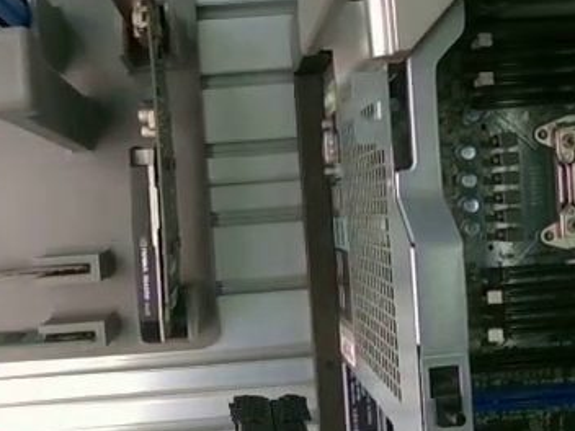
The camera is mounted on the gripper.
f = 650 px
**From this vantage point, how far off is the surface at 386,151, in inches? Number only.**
9.0

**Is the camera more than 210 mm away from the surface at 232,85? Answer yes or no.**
Yes

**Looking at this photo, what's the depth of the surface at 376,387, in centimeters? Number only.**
27.6

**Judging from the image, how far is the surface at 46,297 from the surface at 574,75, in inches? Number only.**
12.5

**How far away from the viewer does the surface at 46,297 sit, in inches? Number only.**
13.8

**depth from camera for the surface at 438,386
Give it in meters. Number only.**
0.210

